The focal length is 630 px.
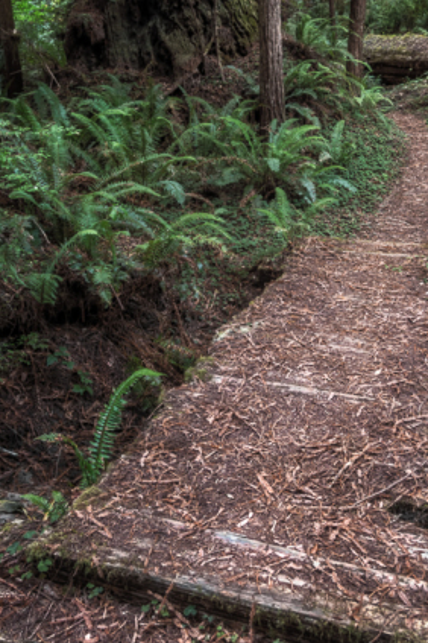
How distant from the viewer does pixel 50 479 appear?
3.38 metres

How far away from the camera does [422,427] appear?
117 inches

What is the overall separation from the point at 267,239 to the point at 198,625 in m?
3.64

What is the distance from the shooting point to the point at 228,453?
2926 millimetres

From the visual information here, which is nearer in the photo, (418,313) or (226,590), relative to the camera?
(226,590)

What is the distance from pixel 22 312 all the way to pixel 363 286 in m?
2.32

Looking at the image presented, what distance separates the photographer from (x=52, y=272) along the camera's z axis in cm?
383

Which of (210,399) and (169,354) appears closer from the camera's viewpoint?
(210,399)

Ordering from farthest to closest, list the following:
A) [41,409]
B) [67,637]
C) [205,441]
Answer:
[41,409], [205,441], [67,637]

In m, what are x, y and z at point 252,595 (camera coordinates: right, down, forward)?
(0.14, 0.90, 2.20)

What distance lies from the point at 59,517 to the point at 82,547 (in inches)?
12.9

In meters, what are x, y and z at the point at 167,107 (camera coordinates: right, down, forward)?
(-0.53, -2.44, 7.01)

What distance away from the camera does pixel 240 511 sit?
2578 mm

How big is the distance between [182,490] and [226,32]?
6.77m

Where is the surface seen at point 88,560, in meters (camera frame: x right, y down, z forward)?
(-0.44, 0.84, 2.39)

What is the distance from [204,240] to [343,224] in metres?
1.86

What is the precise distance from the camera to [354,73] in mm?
8543

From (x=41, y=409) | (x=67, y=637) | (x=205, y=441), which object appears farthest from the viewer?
(x=41, y=409)

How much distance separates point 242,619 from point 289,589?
18 cm

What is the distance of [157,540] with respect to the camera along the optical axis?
247cm

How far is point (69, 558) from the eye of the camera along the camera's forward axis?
7.92ft

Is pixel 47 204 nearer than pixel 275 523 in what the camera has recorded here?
No

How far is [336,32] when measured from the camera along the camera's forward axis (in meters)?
9.18
